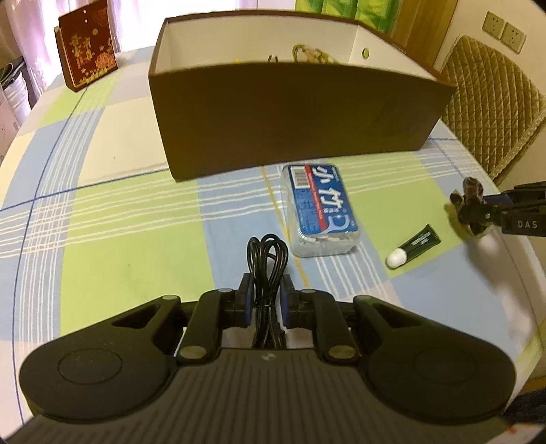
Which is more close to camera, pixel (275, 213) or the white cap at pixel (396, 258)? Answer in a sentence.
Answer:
Out of pixel (275, 213) and the white cap at pixel (396, 258), closest to the camera is the white cap at pixel (396, 258).
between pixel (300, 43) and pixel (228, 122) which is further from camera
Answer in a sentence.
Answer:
Out of pixel (300, 43) and pixel (228, 122), the one further from the camera is pixel (300, 43).
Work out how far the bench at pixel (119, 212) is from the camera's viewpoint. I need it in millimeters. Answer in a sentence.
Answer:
The bench at pixel (119, 212) lies at roughly 219 millimetres from the camera.
